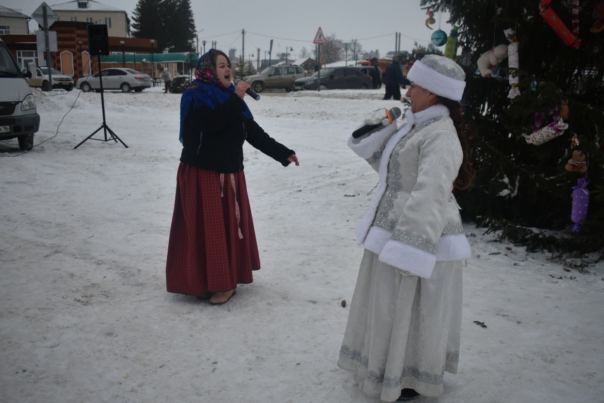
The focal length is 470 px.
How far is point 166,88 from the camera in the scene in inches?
928

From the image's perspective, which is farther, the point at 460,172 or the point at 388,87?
the point at 388,87

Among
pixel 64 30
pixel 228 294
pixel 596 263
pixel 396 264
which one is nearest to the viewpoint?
pixel 396 264

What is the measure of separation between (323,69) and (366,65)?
21975mm

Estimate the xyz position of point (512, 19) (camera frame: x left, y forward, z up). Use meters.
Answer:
(-1.90, 4.27, 1.64)

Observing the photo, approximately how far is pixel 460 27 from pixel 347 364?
13.0ft

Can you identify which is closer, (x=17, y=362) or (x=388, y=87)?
(x=17, y=362)

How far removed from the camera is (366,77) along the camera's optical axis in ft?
78.6

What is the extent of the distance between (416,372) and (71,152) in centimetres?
814

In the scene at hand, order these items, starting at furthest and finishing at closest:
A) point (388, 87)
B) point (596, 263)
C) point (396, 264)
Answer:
point (388, 87) → point (596, 263) → point (396, 264)

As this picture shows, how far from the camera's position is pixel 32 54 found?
1567 inches

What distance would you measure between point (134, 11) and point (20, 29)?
1647 centimetres

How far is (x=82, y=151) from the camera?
876 centimetres

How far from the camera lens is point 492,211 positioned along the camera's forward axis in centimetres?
495

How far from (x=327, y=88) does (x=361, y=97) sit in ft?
14.4

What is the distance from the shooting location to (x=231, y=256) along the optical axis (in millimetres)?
3486

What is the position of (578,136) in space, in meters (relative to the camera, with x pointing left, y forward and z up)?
(-2.37, 4.04, 0.56)

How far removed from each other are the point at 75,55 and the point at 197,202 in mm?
44342

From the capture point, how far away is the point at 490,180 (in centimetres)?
474

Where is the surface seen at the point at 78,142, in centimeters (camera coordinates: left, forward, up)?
(443, 939, 117)

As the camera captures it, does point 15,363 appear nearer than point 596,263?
Yes

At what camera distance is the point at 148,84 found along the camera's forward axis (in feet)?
80.7

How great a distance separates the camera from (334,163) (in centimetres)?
830
